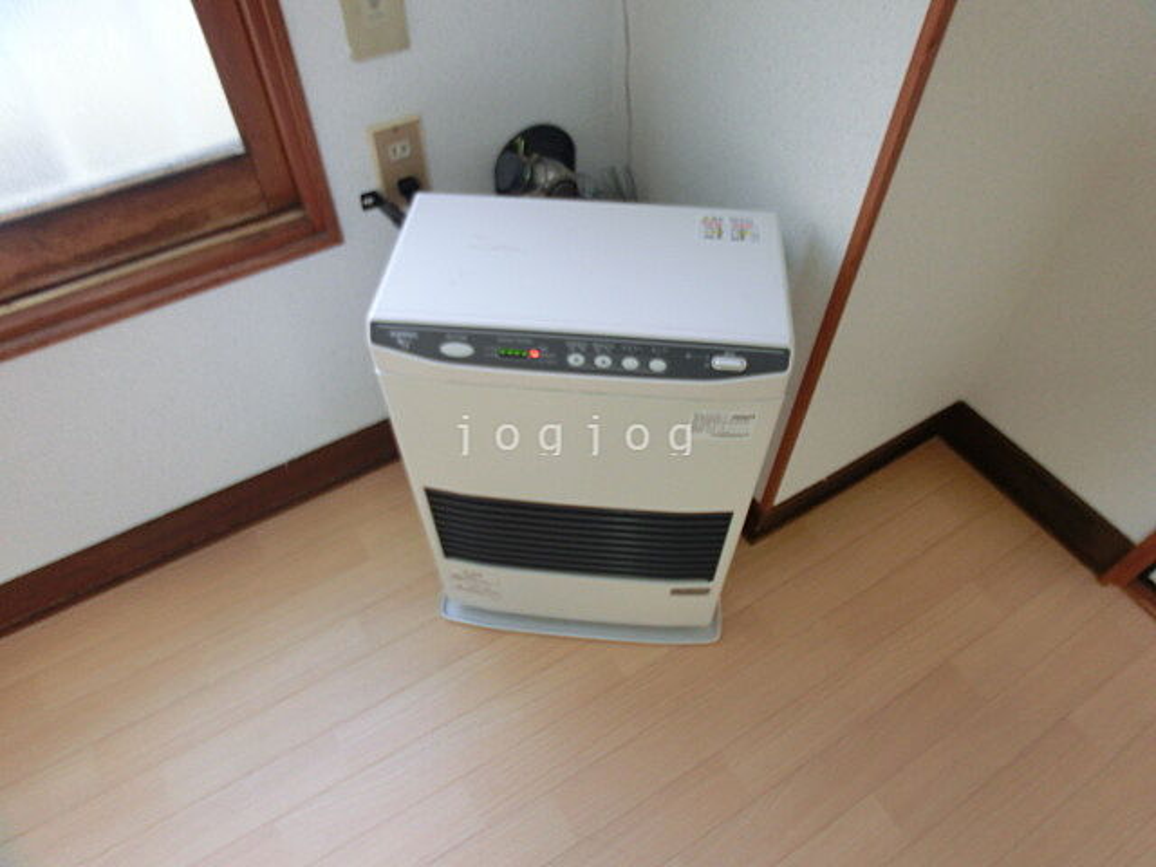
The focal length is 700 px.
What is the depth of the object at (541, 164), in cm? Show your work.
Opposite edges: (494, 163), (576, 163)
Actual size ≈ 12.5 cm
Size in the image = 576 − 494 = 82 px
Distance = focal length × actual size / size in the image = 700 × 12.5 / 82 = 106.7 cm
